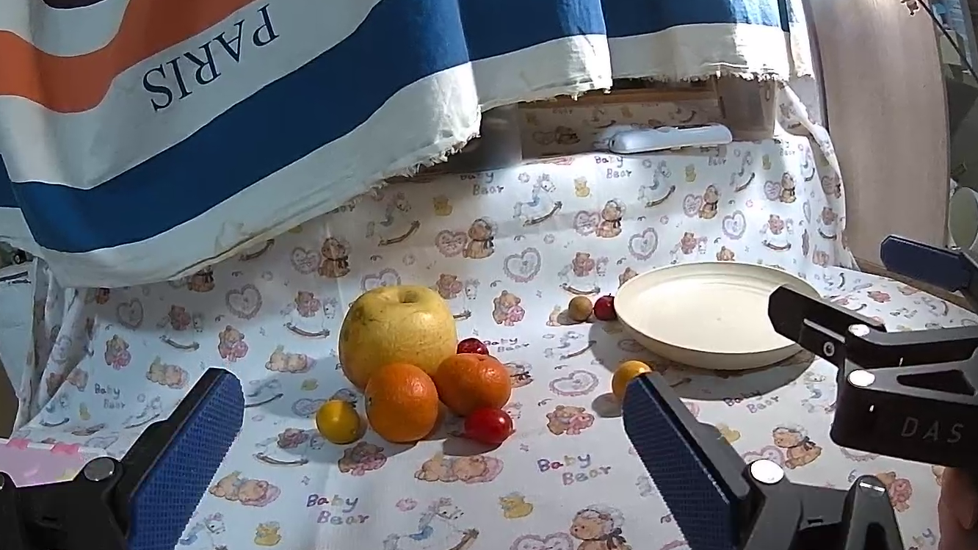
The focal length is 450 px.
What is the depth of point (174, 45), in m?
0.296
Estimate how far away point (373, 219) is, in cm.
39.1
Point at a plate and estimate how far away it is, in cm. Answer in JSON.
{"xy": [698, 313], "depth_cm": 34.5}
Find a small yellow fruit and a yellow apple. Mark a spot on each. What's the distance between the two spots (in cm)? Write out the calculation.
Small yellow fruit: pixel (340, 423), depth ~ 26.5 cm
Yellow apple: pixel (393, 323), depth ~ 30.0 cm
Difference across the image ~ 6.7 cm
Depth difference = 30.0 - 26.5 = 3.5 cm
Distance = sqrt(difference across the image**2 + depth difference**2) = sqrt(6.7**2 + 3.5**2) = 7.6 cm
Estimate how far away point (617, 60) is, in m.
0.430
